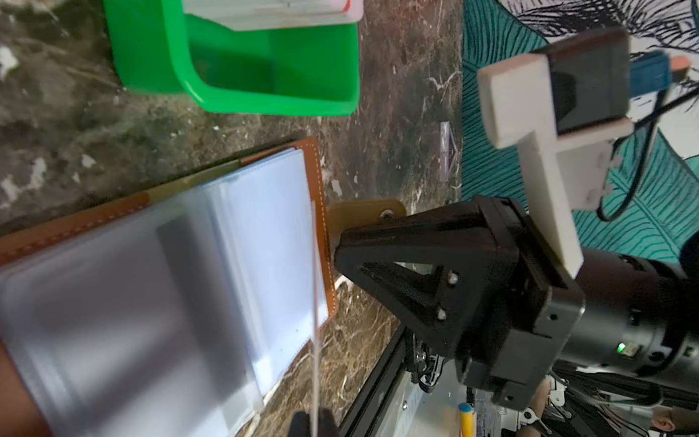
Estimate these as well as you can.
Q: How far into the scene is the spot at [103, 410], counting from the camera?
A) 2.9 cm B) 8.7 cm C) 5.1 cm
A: B
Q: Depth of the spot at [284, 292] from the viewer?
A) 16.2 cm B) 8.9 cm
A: A
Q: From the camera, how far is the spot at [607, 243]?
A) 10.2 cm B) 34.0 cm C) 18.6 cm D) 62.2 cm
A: D
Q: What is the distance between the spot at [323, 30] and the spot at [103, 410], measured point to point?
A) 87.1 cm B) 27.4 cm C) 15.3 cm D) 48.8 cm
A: C
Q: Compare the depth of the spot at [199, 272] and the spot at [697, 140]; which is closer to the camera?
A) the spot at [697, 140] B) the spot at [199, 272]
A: B
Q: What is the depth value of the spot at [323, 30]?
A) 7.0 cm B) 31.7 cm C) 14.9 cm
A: C
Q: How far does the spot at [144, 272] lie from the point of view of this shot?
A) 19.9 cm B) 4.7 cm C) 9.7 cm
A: C
